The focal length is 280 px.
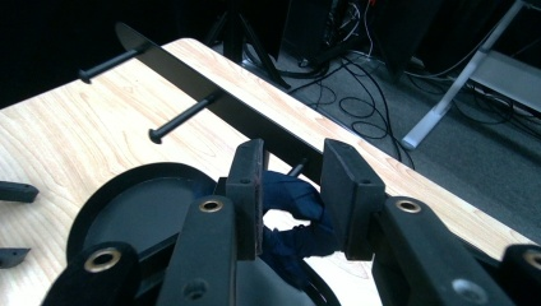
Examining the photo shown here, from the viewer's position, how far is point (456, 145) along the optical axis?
1.362 m

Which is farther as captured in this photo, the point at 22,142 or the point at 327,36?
the point at 327,36

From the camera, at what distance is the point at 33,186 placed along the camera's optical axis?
0.297m

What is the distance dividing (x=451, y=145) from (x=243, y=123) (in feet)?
4.937

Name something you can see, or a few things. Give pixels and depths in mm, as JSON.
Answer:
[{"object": "bar", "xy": [211, 101], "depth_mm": 162}]

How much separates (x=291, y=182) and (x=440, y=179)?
134.0 centimetres

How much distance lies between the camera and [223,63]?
1.675 feet

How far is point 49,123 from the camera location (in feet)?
1.252

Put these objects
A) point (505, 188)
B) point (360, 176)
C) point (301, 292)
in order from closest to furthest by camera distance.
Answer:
point (360, 176), point (301, 292), point (505, 188)

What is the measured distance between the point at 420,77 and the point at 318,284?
173.7 centimetres

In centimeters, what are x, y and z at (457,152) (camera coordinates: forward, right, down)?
(133.3, 90.7, -0.2)

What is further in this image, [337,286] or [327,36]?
[327,36]

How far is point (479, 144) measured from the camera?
1381 mm

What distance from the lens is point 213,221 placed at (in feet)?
0.214

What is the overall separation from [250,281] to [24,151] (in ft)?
1.078

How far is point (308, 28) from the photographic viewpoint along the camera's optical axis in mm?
1472

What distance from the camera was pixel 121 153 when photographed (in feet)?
1.183

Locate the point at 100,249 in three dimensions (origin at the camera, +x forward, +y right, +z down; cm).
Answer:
(5.8, -3.6, 2.0)
